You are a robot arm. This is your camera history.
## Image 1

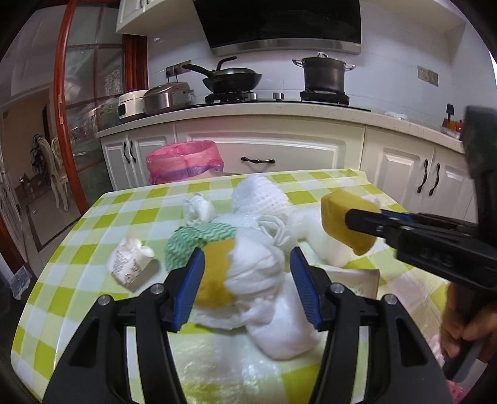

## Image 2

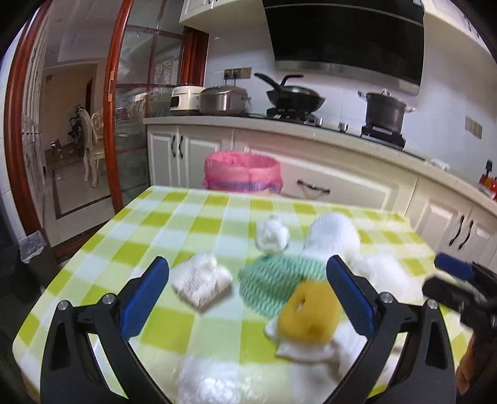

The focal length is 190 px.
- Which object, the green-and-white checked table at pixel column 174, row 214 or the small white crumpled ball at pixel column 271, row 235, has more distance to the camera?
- the green-and-white checked table
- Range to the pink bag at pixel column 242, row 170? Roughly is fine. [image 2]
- 0.52m
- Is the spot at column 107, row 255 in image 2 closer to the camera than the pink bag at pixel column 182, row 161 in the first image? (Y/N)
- Y
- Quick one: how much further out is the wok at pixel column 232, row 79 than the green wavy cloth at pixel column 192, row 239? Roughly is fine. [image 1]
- 0.54m
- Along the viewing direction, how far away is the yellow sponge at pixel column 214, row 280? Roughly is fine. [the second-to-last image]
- 0.14m
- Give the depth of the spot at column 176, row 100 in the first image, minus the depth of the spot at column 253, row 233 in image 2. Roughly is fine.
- 0.64m
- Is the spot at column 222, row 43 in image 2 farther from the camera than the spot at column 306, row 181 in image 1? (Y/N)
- Y
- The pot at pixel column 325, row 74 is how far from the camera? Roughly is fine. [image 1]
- 0.61m
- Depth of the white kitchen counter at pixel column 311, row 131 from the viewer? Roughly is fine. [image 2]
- 0.59m
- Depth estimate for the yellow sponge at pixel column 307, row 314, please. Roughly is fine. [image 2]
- 0.15m
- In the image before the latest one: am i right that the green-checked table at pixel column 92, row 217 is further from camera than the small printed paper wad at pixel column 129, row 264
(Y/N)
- Y
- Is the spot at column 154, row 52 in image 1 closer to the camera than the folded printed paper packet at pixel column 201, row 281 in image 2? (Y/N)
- N
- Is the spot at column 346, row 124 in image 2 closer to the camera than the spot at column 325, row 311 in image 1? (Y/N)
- N
